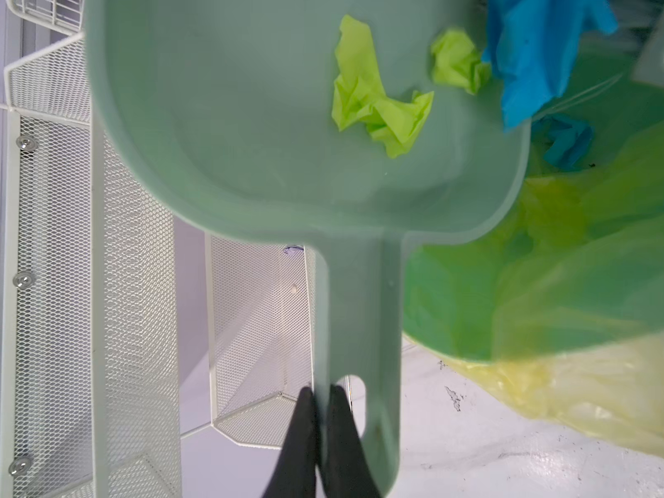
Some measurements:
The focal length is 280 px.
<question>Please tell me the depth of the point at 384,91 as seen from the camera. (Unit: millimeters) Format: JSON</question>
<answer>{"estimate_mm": 109}</answer>
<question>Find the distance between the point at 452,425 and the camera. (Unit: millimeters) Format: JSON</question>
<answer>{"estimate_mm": 371}</answer>
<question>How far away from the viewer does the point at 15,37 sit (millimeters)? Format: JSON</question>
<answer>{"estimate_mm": 252}</answer>
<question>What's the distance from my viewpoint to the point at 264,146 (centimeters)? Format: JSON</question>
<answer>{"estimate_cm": 9.4}</answer>
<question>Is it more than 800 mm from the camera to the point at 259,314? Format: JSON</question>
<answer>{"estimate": false}</answer>
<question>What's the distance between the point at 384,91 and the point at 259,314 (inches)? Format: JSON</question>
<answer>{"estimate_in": 13.5}</answer>
